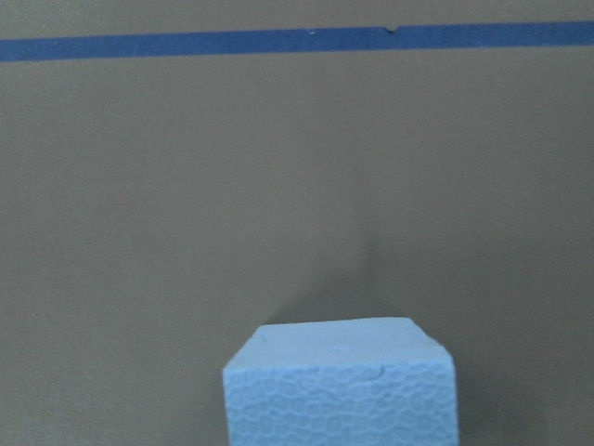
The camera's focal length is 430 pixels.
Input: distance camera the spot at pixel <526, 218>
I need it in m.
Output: 0.177
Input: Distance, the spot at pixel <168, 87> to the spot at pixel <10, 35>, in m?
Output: 0.079
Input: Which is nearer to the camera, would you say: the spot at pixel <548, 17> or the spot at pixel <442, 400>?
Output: spot at pixel <442, 400>
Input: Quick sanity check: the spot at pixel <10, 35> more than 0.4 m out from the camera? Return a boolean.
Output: False
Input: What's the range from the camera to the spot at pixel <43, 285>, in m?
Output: 0.190
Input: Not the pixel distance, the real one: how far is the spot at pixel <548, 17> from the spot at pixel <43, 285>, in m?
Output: 0.246
